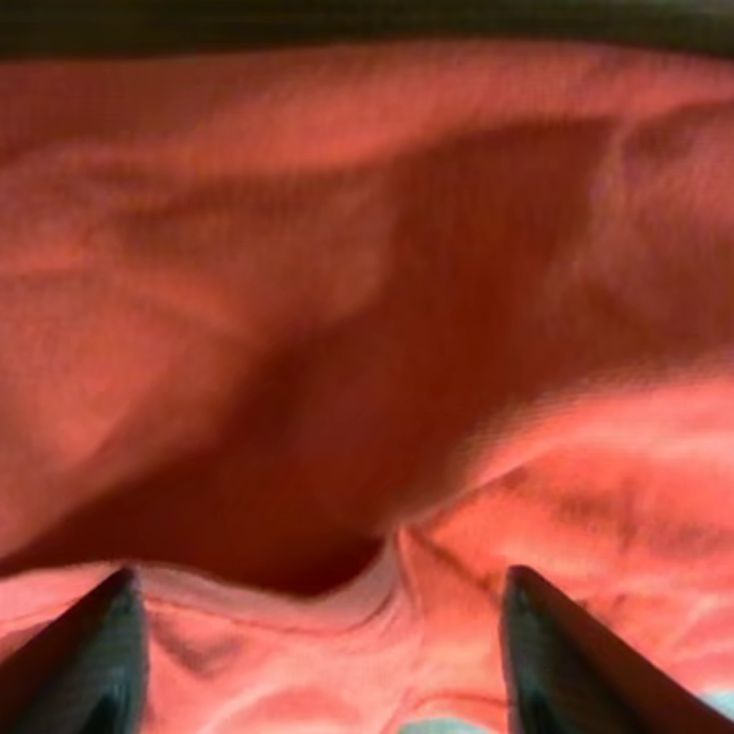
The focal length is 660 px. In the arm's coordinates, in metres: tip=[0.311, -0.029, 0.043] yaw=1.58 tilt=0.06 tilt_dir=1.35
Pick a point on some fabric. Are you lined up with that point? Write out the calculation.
Fabric: at (337, 325)
Going straight down, the gripper lands at: (316, 509)
Error right in the picture ≈ 0.003 m
Error up in the picture ≈ 0.029 m
Picture right, in the arm's axes = (cos(yaw), sin(yaw)) = (cos(1.58), sin(1.58)) = (-0.009, 1.000)
Picture up, in the arm's axes = (-sin(yaw), cos(yaw)) = (-1.000, -0.009)
Move = error right · picture right + error up · picture up = 0.003 · (-0.009, 1.000) + 0.029 · (-1.000, -0.009) = (-0.029, 0.003) m
Target = tip + move = (0.311, -0.029) + (-0.029, 0.003) = (0.282, -0.026) m
Length of the move = √((-0.029)² + 0.003²) = 0.029 m
Lined up (within 0.02 m)? 0.029 ≥ 0.02, so no
